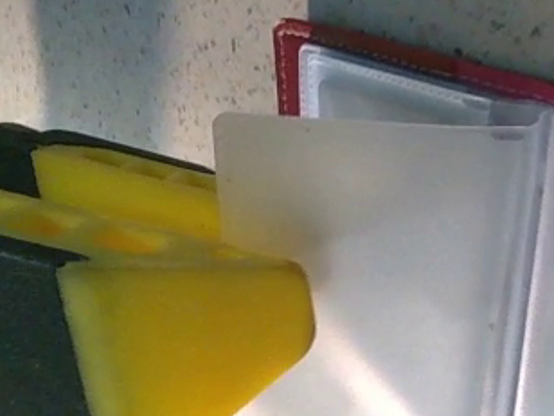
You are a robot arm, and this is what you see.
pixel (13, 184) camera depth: 0.149 m
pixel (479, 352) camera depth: 0.135 m
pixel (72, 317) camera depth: 0.093 m
